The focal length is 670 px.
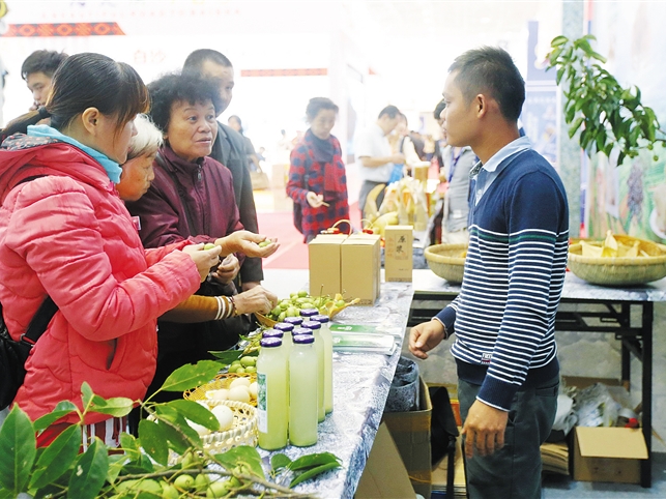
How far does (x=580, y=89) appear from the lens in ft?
10.9

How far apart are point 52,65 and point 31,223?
201 cm

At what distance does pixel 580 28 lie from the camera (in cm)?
512

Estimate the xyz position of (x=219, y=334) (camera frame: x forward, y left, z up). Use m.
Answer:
(2.14, 0.37, -0.27)

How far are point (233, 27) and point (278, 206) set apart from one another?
5.09m

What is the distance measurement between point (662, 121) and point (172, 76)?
2524 millimetres

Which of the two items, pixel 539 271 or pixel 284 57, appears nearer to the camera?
pixel 539 271

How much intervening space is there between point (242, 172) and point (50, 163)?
1.82 meters

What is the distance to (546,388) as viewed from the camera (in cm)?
174

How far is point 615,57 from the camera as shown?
4549mm

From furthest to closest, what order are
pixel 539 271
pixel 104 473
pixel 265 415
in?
pixel 539 271
pixel 265 415
pixel 104 473

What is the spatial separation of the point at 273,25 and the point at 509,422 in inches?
205

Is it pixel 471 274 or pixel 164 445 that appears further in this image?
pixel 471 274

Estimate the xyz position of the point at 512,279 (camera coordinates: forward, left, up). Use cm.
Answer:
(160, -43, -7)

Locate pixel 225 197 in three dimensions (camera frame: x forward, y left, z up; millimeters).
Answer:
(2470, 399, 194)

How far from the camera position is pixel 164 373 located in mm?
2215

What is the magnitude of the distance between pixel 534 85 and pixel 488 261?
4.51m

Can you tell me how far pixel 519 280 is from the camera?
1.57m

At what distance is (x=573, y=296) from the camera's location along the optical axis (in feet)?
9.78

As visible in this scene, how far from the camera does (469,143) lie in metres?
1.81

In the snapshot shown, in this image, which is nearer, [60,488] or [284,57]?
[60,488]

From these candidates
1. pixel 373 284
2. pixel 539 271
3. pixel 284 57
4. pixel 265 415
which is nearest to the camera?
pixel 265 415

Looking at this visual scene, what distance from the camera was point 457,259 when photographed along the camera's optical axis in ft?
10.4
